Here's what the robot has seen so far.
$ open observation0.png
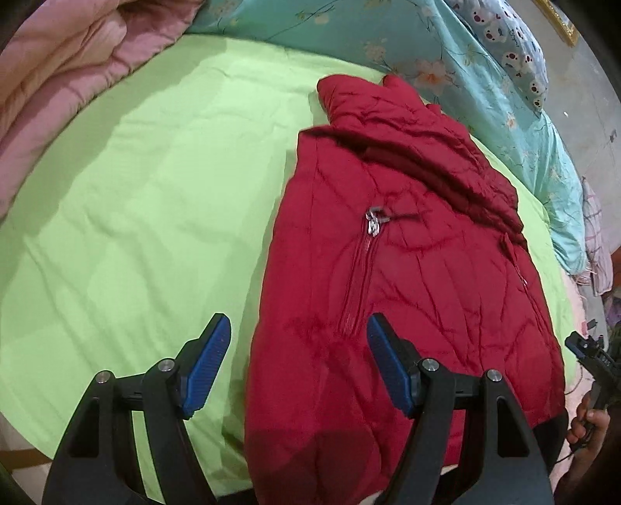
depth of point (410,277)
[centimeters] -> 19.2
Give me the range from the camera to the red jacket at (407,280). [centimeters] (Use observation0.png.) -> 18.9
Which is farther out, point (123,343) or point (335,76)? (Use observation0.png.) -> point (335,76)
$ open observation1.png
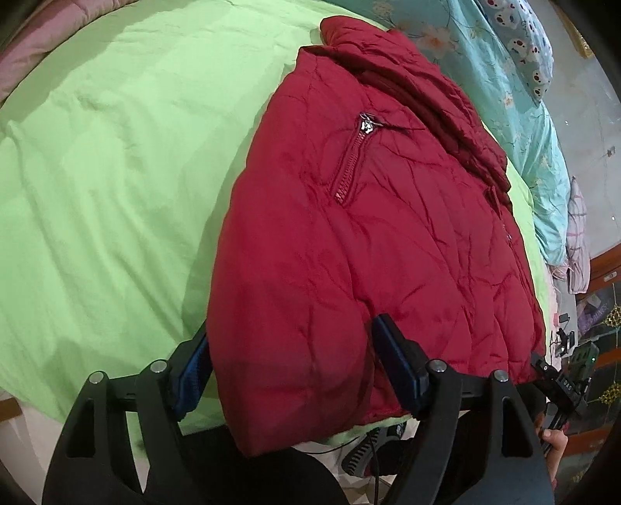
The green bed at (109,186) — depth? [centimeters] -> 10.7
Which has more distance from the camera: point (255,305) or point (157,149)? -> point (157,149)
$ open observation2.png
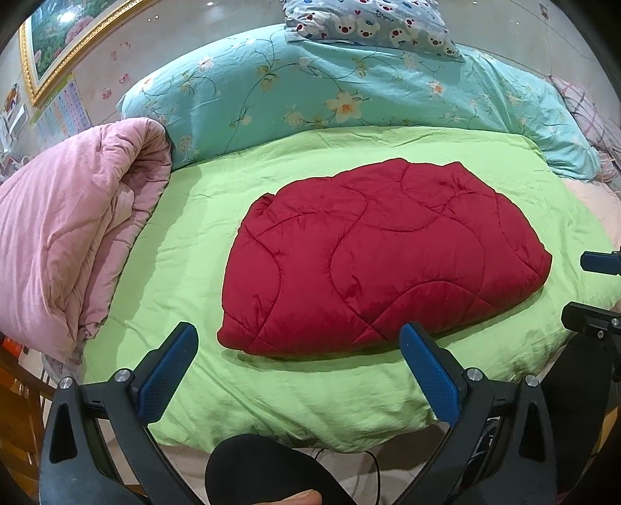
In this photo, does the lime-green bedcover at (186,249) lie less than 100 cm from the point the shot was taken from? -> Yes
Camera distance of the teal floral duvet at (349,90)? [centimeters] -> 54.3
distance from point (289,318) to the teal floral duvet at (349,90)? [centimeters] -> 61.7
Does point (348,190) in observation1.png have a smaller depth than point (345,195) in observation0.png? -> Yes
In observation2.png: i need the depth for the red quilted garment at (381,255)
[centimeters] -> 27.4
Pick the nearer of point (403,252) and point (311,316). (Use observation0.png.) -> point (311,316)
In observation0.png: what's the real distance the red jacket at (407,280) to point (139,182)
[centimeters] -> 26.5
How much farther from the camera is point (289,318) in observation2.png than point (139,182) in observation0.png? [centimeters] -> 7.6
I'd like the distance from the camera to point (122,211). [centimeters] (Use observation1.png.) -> 10.8
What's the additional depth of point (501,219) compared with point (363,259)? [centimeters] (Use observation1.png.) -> 17.4
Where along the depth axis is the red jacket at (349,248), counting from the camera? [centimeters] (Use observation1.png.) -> 11.7
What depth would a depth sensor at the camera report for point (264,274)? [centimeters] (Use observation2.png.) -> 29.9
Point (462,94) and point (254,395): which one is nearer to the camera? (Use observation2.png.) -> point (254,395)
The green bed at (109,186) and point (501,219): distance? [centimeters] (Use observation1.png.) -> 48.9
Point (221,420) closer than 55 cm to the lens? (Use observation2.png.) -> Yes
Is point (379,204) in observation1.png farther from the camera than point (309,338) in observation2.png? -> No
